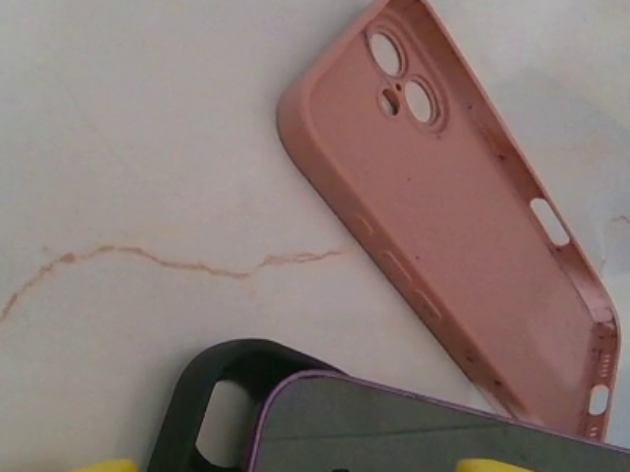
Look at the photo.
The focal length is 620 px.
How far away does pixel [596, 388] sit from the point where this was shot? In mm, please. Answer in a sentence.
The estimated depth of pixel [596, 388] from the camera is 216 millimeters.

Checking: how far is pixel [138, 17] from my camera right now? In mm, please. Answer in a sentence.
From the viewpoint of this photo, pixel [138, 17] is 128 millimeters away.

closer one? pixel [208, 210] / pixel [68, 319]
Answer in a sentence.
Between pixel [208, 210] and pixel [68, 319], the one closer to the camera is pixel [68, 319].

